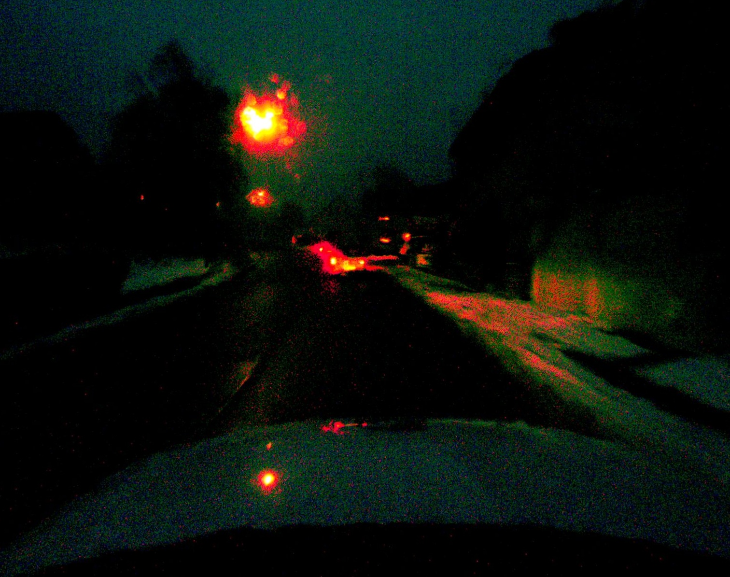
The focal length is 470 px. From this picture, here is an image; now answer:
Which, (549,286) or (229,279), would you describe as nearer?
(549,286)

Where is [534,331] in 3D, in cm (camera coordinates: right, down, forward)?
(279, 71, 773)

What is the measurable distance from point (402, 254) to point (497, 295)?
17301 millimetres

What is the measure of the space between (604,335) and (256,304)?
26.8ft

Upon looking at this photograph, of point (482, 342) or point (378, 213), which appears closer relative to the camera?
point (482, 342)

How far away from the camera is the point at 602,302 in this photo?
27.3ft

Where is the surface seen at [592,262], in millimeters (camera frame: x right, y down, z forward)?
(4191, -453, 8474)

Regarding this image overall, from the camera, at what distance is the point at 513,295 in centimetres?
1147

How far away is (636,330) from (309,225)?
222 feet

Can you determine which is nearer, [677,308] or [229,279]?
[677,308]

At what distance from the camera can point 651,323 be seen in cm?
694

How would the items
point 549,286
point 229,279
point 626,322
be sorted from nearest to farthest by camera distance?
1. point 626,322
2. point 549,286
3. point 229,279

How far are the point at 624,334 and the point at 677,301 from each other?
0.90 metres

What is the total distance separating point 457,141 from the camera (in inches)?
867

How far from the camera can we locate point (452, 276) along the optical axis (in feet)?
57.6

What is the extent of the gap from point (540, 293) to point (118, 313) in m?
9.20

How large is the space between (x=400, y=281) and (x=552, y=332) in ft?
32.3

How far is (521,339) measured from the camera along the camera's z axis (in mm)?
7061

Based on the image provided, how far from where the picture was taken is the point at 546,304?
10.4 m

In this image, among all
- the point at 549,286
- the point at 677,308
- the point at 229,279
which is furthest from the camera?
the point at 229,279

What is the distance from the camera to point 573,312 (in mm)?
8948

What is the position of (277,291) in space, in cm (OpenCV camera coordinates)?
(-274, 9, 1482)

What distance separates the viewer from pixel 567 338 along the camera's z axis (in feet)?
23.6
